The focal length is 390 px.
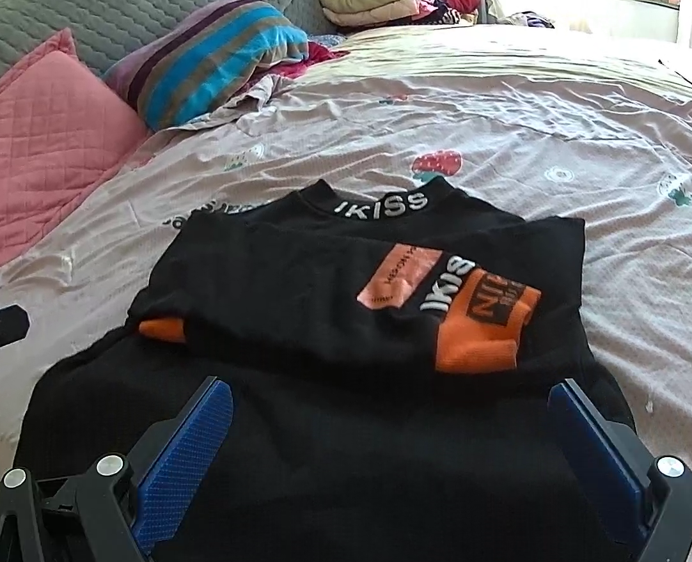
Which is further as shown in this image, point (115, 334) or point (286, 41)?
point (286, 41)

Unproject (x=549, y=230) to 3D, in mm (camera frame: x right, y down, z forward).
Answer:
(164, -41, 285)

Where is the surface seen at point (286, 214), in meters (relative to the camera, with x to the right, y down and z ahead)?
(-0.061, -0.067, 0.392)

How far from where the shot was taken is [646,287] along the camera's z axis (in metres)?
0.239

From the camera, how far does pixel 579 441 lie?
0.082 metres

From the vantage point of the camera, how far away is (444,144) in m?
0.476

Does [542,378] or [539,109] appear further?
[539,109]

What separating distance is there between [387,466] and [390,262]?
0.544 ft

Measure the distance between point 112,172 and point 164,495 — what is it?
0.839m

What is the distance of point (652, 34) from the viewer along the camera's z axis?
5.179 ft

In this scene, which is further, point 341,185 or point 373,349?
point 341,185

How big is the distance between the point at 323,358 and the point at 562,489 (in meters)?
0.155

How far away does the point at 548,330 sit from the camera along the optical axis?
0.222 m

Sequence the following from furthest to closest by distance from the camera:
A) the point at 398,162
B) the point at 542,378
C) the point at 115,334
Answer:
the point at 398,162
the point at 115,334
the point at 542,378

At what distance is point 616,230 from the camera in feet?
0.962

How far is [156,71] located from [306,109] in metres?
0.422

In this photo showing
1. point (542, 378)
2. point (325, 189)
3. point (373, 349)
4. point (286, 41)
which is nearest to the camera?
point (542, 378)

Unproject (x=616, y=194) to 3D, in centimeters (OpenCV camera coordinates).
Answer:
(28.1, -9.2, 33.4)

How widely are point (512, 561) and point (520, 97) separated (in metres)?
0.647

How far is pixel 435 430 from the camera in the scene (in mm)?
194

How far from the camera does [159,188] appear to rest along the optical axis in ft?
1.833

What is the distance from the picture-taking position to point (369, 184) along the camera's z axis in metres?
0.437

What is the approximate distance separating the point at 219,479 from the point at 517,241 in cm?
26.9
